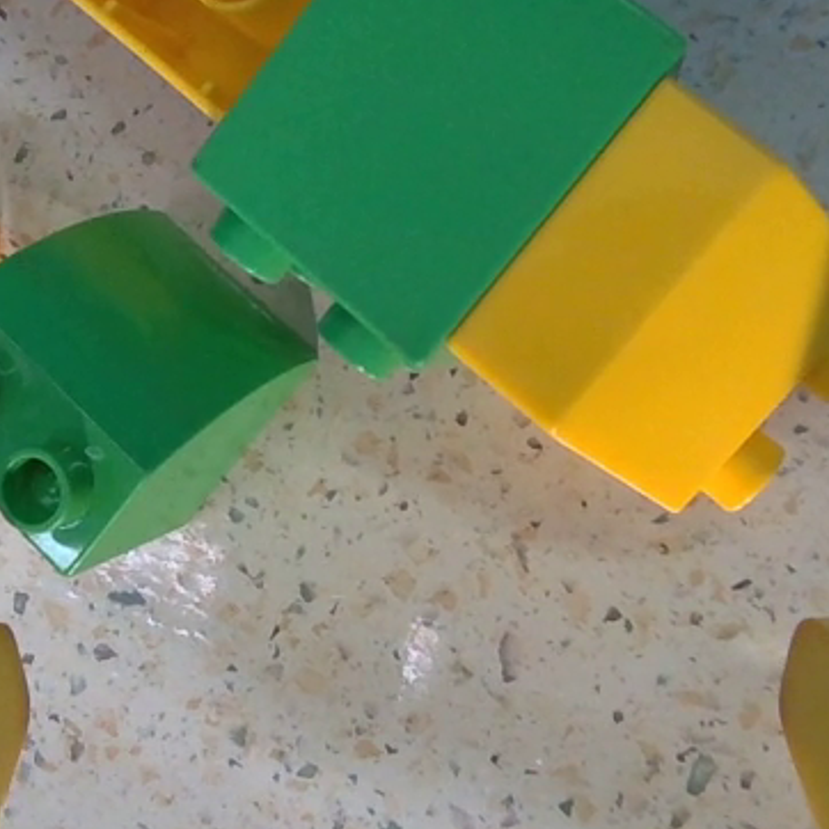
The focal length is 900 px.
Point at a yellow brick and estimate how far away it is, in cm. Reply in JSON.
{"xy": [672, 317], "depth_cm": 8.0}
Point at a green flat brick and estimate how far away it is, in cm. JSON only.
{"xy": [440, 111], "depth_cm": 8.4}
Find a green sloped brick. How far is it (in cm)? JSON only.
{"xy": [97, 379], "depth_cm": 9.9}
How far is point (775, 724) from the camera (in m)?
0.107
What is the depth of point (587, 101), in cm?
8.0
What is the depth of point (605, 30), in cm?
8.0
